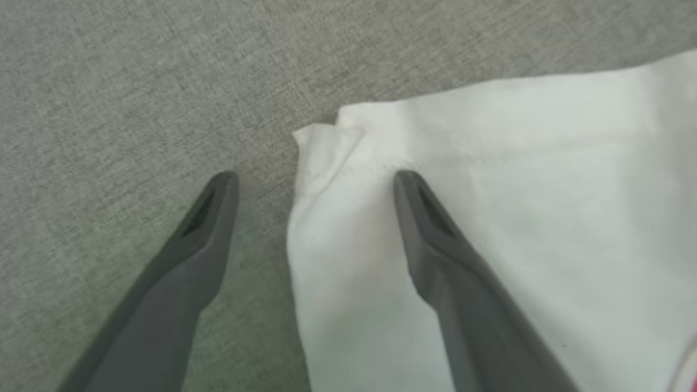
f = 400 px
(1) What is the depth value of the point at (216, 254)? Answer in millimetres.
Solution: 84 mm
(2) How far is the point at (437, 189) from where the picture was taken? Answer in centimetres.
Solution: 10.0 cm
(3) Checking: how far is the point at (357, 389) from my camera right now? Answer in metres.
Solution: 0.098 m
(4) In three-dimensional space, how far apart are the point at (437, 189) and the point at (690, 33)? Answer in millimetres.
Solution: 85 mm
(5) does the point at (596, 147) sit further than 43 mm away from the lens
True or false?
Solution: True
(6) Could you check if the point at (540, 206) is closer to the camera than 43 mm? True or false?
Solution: False
